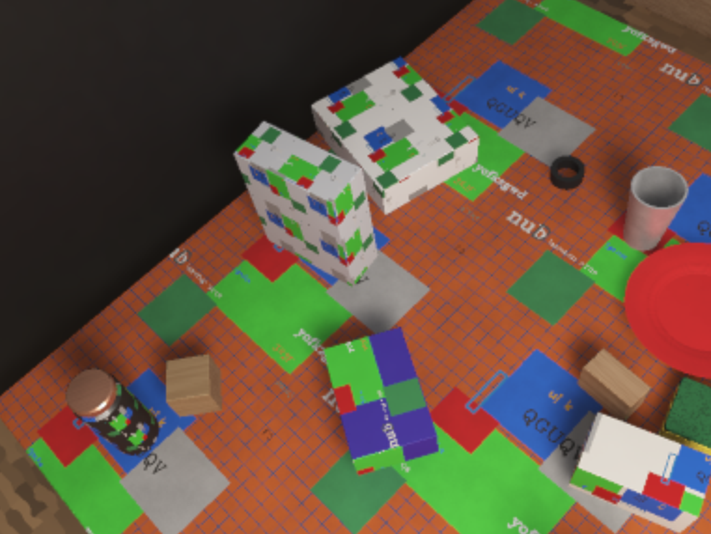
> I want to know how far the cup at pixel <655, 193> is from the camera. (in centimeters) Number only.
99.4
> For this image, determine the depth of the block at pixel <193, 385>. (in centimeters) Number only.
93.5
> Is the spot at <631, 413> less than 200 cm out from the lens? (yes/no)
yes
